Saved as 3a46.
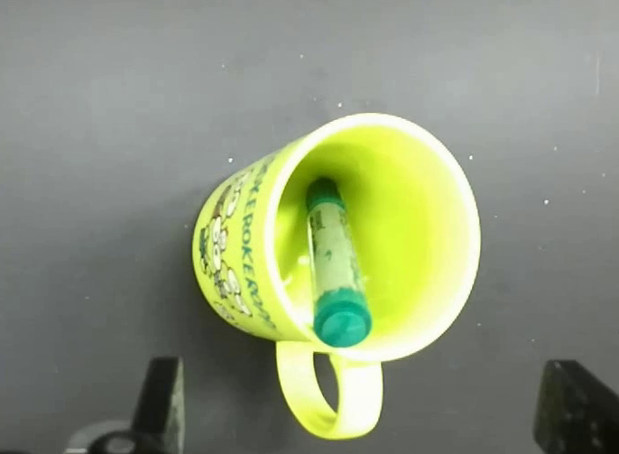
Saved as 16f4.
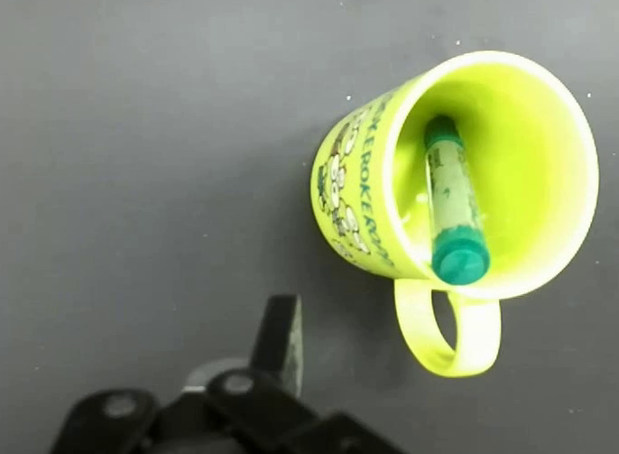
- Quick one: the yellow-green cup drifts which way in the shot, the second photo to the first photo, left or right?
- Left.
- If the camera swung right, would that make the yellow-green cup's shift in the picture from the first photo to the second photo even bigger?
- No.
